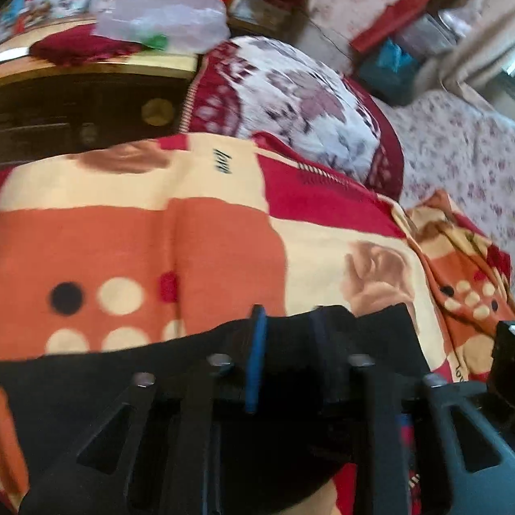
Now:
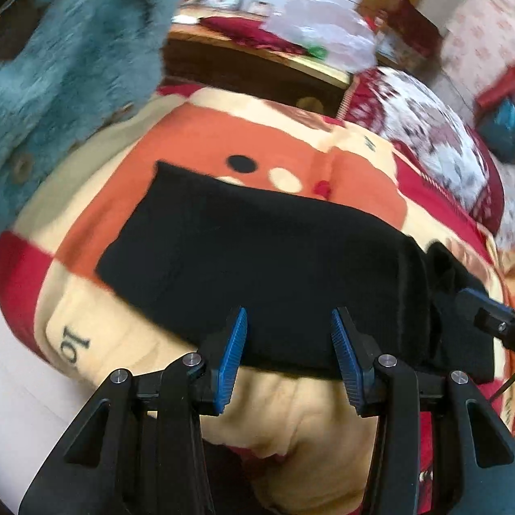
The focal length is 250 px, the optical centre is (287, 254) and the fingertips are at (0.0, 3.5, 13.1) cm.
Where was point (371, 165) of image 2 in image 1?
[226, 204]
